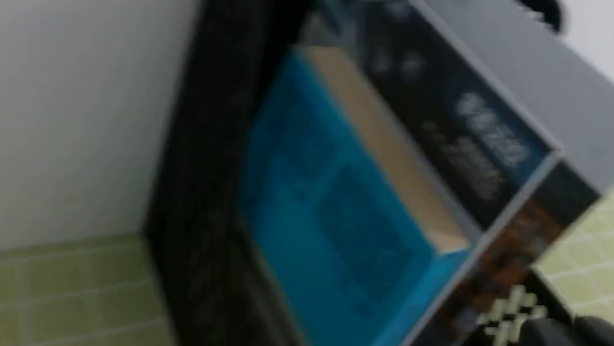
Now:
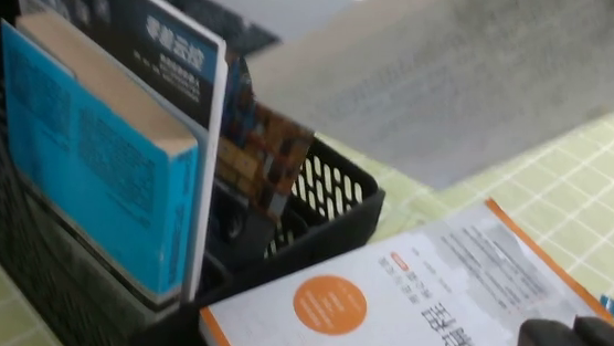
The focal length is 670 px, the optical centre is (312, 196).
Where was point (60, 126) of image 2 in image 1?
[306, 171]
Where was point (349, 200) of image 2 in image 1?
hidden
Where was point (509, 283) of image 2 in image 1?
out of view
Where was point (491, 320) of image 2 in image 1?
out of view
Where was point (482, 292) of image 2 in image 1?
out of view
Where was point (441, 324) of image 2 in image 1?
out of view
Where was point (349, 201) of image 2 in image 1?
hidden
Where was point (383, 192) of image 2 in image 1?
out of view
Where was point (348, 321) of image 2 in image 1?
out of view
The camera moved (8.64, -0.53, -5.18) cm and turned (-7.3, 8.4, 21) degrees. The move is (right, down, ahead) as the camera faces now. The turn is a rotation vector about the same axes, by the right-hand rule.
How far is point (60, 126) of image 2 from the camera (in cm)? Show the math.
In image 1: (306, 171)
Lens distortion: small
Corrected for the turn = (306, 171) rotated by (7.3, -8.4, -21) degrees = (184, 108)
Shift in x = 184 - 60 = 124 px
Pixels from centre = 184 - 312 = -128 px
Depth = (focal length × move right - pixels from centre × move ahead) / shift = (670 × 8.64 - (-128) × (-5.18)) / 124 = (5788.8 - 663.04) / 124 = 5125.76 / 124 = 41.3 cm
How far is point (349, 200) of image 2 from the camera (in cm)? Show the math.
In image 1: hidden, so can't triangulate
Depth ≈ 60.9 cm
